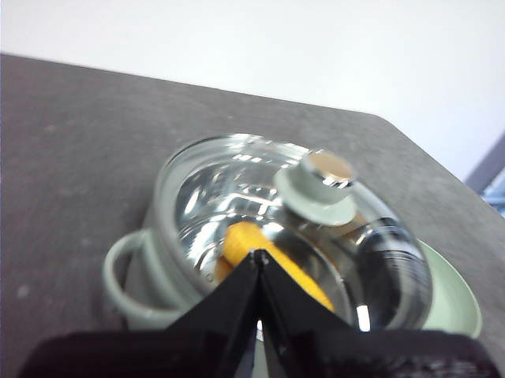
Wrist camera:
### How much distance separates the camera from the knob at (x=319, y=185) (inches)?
I'd say 10.2 in.

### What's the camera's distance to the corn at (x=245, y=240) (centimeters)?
It's roughly 33.8 cm from the lens.

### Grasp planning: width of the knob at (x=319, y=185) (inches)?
It's about 2.2 in across.

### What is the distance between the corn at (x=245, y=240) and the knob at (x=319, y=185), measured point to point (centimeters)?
About 11.1 cm.

